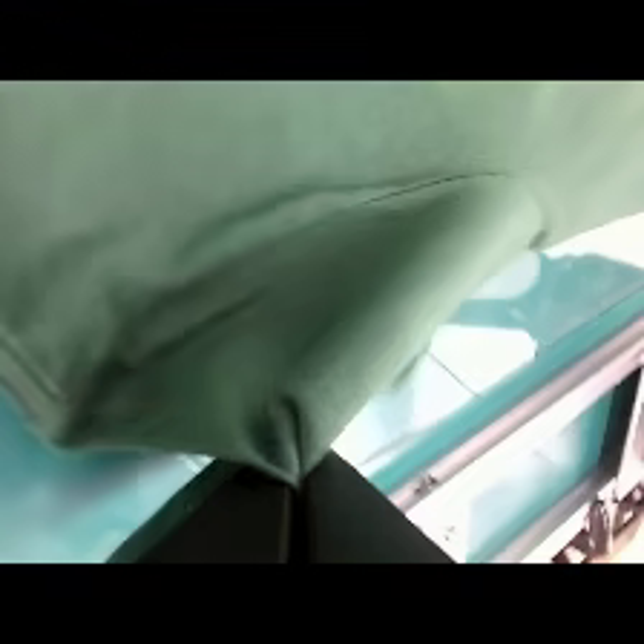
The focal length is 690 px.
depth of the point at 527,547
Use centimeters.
I'd say 48.9 centimeters.
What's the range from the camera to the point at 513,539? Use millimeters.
The point at 513,539 sits about 475 millimeters away.
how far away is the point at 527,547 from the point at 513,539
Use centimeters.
approx 2.2 centimeters
